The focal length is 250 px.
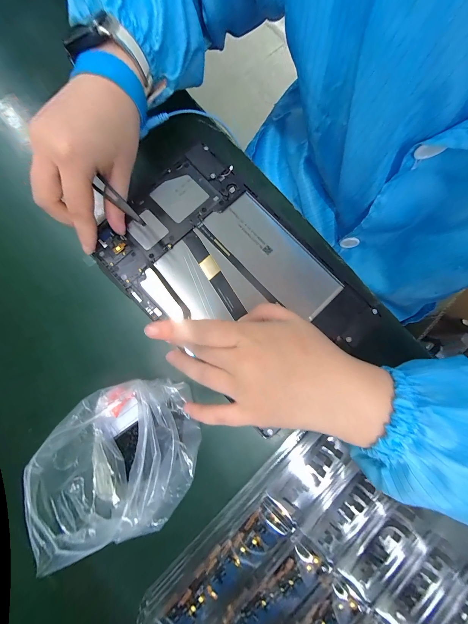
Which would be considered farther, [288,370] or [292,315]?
[292,315]

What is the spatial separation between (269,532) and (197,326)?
0.192 metres

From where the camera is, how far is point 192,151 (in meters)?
0.241

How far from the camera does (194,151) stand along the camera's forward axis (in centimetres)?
24.1

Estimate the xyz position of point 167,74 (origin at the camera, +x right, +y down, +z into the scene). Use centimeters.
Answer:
(-5.9, -21.2, 22.2)

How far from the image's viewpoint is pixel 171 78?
223 mm

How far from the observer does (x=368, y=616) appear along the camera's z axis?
20.5 cm

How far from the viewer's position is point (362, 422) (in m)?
0.151

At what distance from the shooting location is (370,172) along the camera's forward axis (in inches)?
7.95

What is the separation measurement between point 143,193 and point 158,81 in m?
0.096

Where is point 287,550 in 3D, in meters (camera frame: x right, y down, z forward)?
(0.045, 0.201, 0.210)

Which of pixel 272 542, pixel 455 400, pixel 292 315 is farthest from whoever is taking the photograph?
pixel 272 542

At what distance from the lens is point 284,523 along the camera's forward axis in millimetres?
214

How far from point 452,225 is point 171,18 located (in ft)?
0.923

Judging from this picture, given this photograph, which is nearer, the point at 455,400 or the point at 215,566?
the point at 455,400

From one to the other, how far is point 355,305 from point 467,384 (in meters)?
0.101

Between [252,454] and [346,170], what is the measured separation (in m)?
0.280

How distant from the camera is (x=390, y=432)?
0.141 meters

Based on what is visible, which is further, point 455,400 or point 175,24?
point 175,24

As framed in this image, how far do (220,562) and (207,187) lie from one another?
0.336 metres

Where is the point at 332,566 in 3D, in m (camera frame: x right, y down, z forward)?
(0.082, 0.213, 0.208)

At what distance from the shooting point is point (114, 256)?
0.225 meters

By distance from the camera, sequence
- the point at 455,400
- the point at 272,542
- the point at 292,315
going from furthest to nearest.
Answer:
the point at 272,542, the point at 292,315, the point at 455,400
